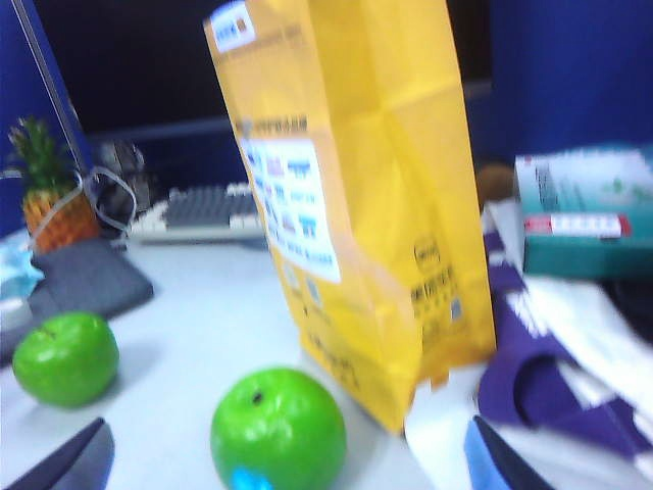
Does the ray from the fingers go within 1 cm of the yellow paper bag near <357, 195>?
No
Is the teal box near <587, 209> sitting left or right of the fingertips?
right
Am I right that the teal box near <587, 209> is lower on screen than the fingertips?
No
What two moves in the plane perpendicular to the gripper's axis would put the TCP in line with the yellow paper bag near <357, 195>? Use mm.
19 right, 29 down
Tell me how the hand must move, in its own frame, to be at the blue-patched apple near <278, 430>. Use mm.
23 left, 141 down, 103 forward
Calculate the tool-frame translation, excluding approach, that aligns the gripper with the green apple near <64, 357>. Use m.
0.214 left, 0.197 down
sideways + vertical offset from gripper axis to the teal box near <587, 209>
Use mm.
200 right, 84 down
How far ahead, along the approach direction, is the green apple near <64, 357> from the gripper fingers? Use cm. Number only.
21.0
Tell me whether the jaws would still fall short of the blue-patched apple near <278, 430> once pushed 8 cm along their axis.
Yes
